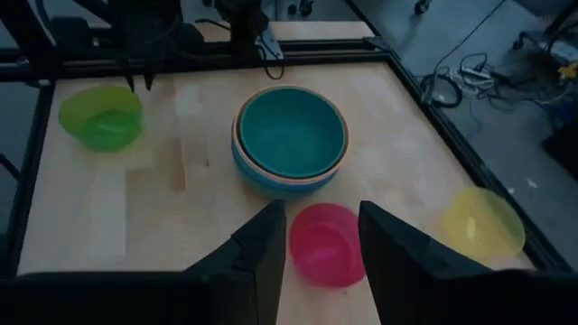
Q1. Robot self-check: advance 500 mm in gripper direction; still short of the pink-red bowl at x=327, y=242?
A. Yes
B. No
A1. B. No

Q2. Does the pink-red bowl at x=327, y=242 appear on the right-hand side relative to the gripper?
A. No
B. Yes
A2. B. Yes

